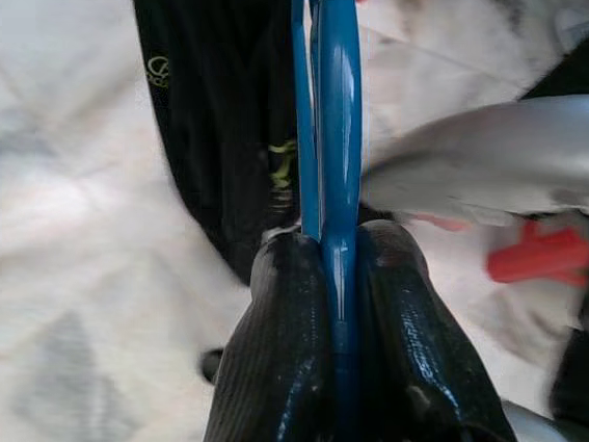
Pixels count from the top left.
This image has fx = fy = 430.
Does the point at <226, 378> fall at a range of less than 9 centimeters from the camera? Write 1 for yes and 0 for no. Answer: 1
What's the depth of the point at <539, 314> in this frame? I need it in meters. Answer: 0.993 meters.
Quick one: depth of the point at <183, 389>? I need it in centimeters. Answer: 75.0 centimeters.
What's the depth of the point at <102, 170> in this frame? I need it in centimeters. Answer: 82.8 centimeters.
